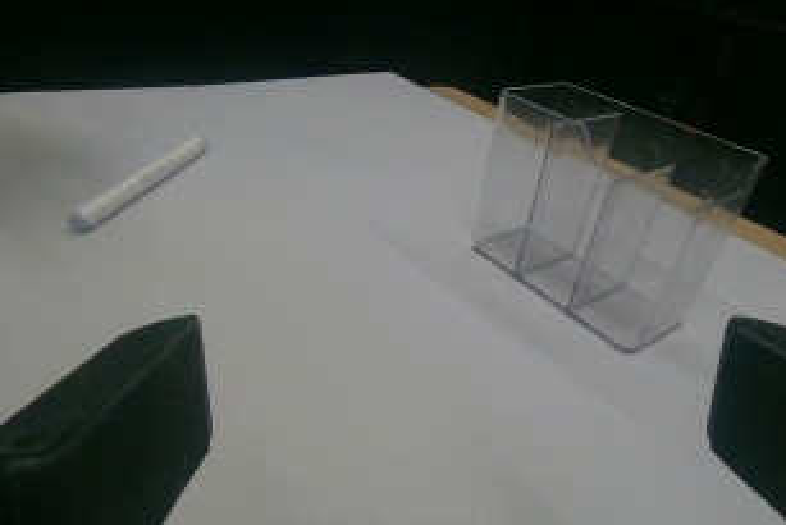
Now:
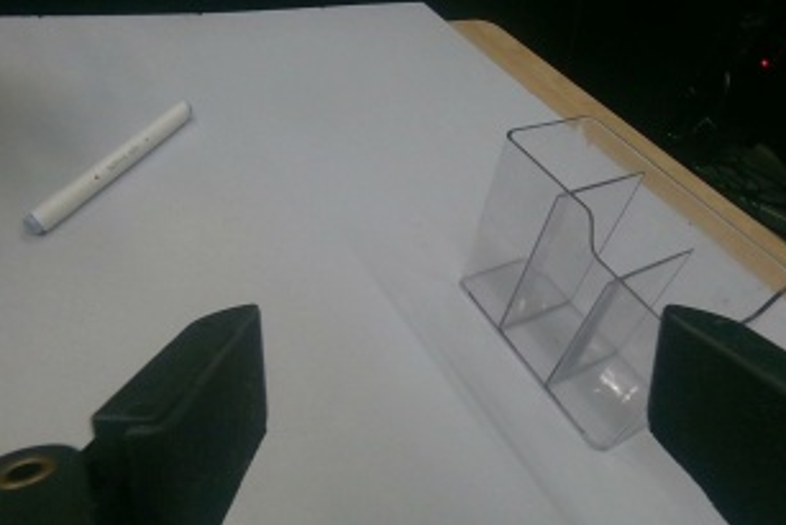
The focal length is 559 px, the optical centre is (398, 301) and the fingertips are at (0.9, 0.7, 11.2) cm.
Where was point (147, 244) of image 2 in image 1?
[184, 233]
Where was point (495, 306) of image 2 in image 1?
[508, 259]
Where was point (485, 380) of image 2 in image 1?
[511, 314]
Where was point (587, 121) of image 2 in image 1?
[566, 86]
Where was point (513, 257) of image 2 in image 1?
[513, 227]
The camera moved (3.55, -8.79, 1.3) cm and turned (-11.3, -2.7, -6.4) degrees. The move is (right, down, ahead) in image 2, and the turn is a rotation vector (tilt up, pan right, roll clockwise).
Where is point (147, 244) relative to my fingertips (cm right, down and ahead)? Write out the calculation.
Same point in image 1: (184, 233)
Lens distortion: small
Without the rotation = (184, 233) rotated by (11.3, 2.7, 6.4) degrees = (220, 96)
Disparity in y = 96 − 244 = -148 px
Pixels from centre = 96 − 301 = -205 px
Depth = (focal length × move down − pixels from centre × move ahead) / disparity = (559 × (-8.79) − (-205) × 1.3) / (-148) = (-4913.61 − (-266.5)) / (-148) = -4647.11 / (-148) = 31.4 cm
Right of the camera = (x − centre x) × depth / focal length = (147 − 398) × 31.4 / 559 = -14.1 cm
Down from the camera = (y − centre y) × depth / focal length = (244 − 301) × 31.4 / 559 = -3.2 cm
From the fingertips = (right, down, depth) − fingertips = (-14.1, -3.2, 31.4) − (0.9, 0.7, 11.2) = (-15.0, -3.9, 20.2) cm
If I closed now, would that point be between the fingertips? no
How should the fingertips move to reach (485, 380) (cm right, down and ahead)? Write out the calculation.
Same point in image 1: (511, 314)
Lens distortion: small
Without the rotation = (511, 314) rotated by (11.3, 2.7, 6.4) degrees = (544, 217)
Disparity in y = 217 − 380 = -163 px
Pixels from centre = 217 − 301 = -84 px
Depth = (focal length × move down − pixels from centre × move ahead) / disparity = (559 × (-8.79) − (-84) × 1.3) / (-163) = (-4913.61 − (-109.2)) / (-163) = -4804.41 / (-163) = 29.5 cm
Right of the camera = (x − centre x) × depth / focal length = (485 − 398) × 29.5 / 559 = 4.6 cm
Down from the camera = (y − centre y) × depth / focal length = (380 − 301) × 29.5 / 559 = 4.2 cm
From the fingertips = (right, down, depth) − fingertips = (4.6, 4.2, 29.5) − (0.9, 0.7, 11.2) = (3.7, 3.5, 18.3) cm
If I closed now, would that point be between the fingertips? no
